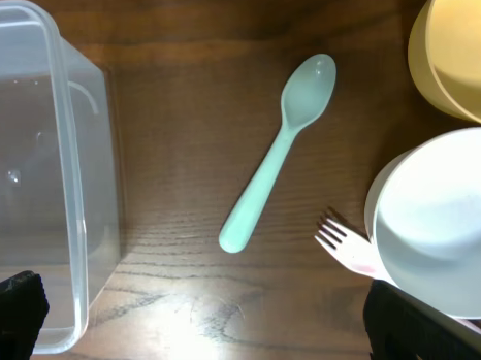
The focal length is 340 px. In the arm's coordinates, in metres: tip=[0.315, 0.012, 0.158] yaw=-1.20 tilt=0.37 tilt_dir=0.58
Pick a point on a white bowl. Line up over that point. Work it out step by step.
White bowl: pixel (449, 215)
Where the gripper would land: (218, 210)
Gap right in the picture ~ 0.173 m
Gap up in the picture ~ -0.001 m
Picture right, in the arm's axes = (cos(yaw), sin(yaw)) = (cos(-1.20), sin(-1.20)) = (0.362, -0.932)
Picture up, in the arm's axes = (-sin(yaw), cos(yaw)) = (0.932, 0.362)
Move = gap right * picture right + gap up * picture up = 0.173 * (0.362, -0.932) + (-0.001) * (0.932, 0.362) = (0.062, -0.162) m
New position = tip + move = (0.315, 0.012) + (0.062, -0.162) = (0.377, -0.150) m
Length of the move = sqrt(0.062**2 + (-0.162)**2) = 0.173 m
Already lined up (within 0.02 m)? 0.173 >= 0.02, so no
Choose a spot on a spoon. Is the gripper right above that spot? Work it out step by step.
Spoon: pixel (310, 85)
Where the gripper would land: (218, 210)
Gap right in the picture ~ 0.064 m
Gap up in the picture ~ 0.094 m
Picture right, in the arm's axes = (cos(yaw), sin(yaw)) = (cos(-1.20), sin(-1.20)) = (0.362, -0.932)
Picture up, in the arm's axes = (-sin(yaw), cos(yaw)) = (0.932, 0.362)
Move = gap right * picture right + gap up * picture up = 0.064 * (0.362, -0.932) + 0.094 * (0.932, 0.362) = (0.111, -0.026) m
New position = tip + move = (0.315, 0.012) + (0.111, -0.026) = (0.426, -0.014) m
Length of the move = sqrt(0.111**2 + (-0.026)**2) = 0.114 m
Lined up (within 0.02 m)? 0.114 >= 0.02, so no
